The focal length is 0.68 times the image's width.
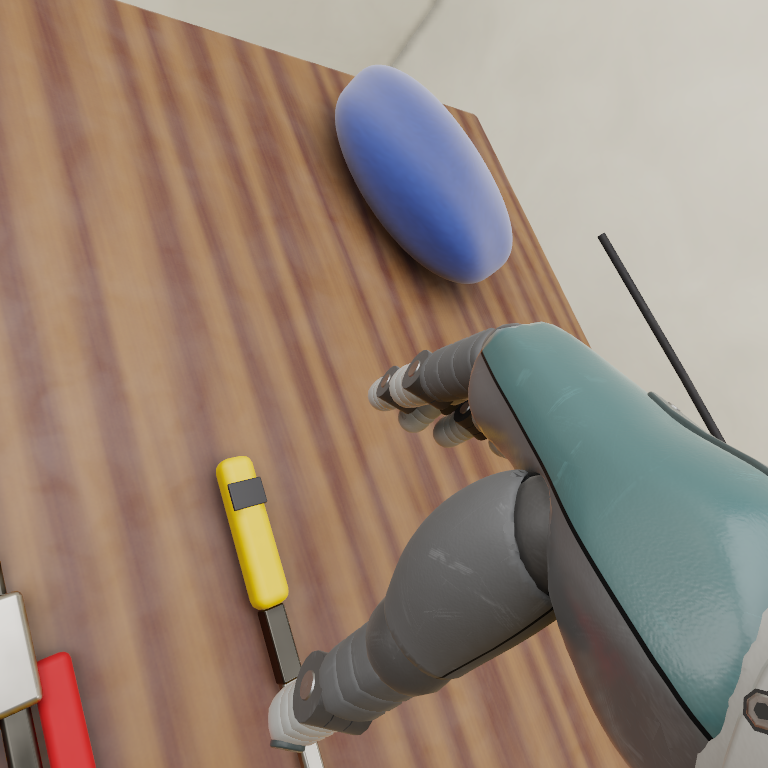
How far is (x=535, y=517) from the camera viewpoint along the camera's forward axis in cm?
9.3

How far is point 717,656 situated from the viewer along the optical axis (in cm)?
6.2

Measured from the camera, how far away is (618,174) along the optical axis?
4.726 ft

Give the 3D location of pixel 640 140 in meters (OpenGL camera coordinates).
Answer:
(0.670, 0.636, -1.388)

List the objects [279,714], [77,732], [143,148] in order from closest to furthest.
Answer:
[279,714] < [77,732] < [143,148]

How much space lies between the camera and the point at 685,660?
0.209ft

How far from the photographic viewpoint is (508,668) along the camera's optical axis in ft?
1.595

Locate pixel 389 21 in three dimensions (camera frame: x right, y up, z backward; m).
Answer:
(0.019, 1.234, -1.809)

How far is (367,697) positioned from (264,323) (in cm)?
39.6

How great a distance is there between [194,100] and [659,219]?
124.4 centimetres

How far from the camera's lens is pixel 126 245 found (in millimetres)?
434

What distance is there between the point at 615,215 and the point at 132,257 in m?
1.377

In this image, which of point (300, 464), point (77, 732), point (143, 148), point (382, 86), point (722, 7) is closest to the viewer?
point (77, 732)

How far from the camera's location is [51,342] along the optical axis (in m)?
0.370

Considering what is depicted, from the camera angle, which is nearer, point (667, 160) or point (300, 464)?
point (300, 464)

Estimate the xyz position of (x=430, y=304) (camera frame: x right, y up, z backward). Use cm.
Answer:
(5.6, 9.5, -63.4)

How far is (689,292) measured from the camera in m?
1.351

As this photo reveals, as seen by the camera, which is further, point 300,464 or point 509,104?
point 509,104

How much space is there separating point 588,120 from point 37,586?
64.59 inches

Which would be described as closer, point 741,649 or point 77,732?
point 741,649

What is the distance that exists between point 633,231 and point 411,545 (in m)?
1.546

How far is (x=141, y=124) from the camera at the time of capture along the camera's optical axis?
49.2 cm

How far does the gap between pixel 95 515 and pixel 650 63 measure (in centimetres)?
159.8
